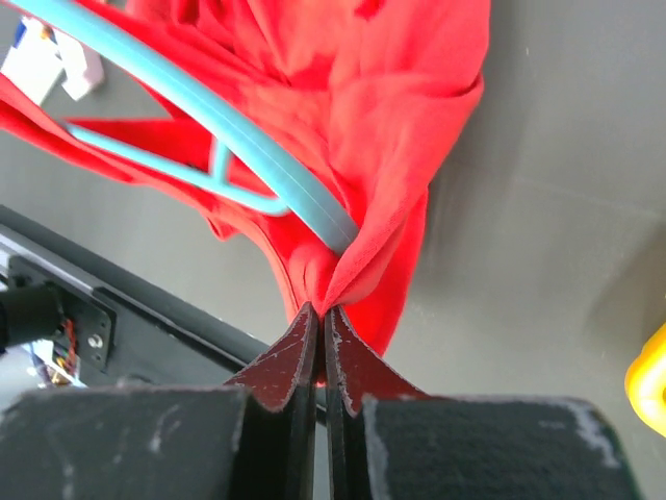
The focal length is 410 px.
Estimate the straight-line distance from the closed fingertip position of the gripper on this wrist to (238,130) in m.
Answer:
0.068

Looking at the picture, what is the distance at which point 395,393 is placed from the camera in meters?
0.071

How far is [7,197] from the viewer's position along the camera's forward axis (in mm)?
509

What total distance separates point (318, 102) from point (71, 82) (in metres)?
0.278

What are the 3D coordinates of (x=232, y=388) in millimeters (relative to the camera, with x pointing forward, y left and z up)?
(34, 8, -11)

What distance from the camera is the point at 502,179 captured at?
0.824 feet

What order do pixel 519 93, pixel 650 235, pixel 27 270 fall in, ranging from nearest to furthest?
pixel 650 235, pixel 519 93, pixel 27 270

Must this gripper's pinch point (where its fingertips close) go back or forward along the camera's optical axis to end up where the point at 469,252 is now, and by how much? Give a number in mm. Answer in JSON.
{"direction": "forward", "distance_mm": 116}

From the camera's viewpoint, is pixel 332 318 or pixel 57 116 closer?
pixel 332 318

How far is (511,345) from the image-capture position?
0.258 meters

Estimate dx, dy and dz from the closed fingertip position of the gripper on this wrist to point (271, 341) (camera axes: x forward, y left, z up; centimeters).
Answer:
(19.6, 4.9, -5.4)

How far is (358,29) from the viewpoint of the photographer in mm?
247

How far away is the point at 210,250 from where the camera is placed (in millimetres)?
365

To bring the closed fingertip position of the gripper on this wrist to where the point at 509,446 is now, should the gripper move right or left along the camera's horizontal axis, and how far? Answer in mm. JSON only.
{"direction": "right", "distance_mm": 17}

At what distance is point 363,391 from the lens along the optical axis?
7.3 centimetres

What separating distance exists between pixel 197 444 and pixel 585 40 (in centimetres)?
27.9

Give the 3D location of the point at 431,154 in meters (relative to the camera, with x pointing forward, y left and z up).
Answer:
(0.184, -0.044, 0.045)

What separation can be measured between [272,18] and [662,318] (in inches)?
11.52

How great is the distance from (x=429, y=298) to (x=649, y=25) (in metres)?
0.193

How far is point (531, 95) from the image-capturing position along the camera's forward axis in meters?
0.239

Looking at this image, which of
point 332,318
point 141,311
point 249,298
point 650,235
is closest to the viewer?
point 332,318

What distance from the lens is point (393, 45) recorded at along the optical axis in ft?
0.749

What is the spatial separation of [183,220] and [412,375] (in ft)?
0.797

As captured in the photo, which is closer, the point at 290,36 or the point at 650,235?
the point at 650,235

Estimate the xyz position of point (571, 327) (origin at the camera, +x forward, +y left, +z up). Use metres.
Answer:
(0.242, -0.143, -0.044)

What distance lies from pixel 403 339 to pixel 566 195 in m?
0.140

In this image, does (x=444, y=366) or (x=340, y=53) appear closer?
(x=340, y=53)
